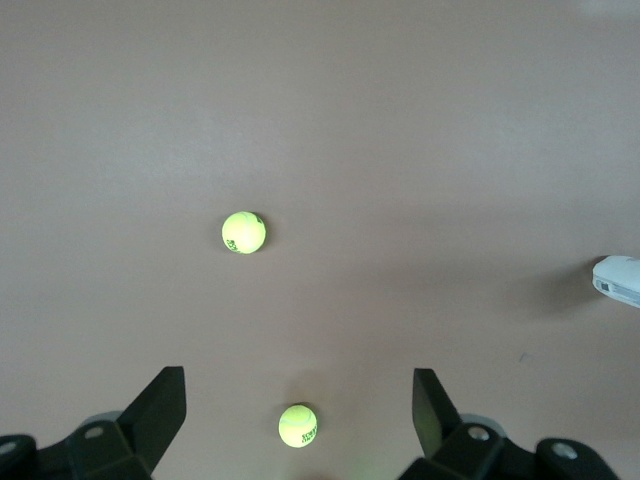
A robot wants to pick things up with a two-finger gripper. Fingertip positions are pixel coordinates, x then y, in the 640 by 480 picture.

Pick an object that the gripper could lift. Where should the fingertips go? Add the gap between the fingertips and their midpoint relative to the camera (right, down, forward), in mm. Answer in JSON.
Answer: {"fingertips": [[228, 210], [262, 252]], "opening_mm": 86, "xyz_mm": [-125, -20, 626]}

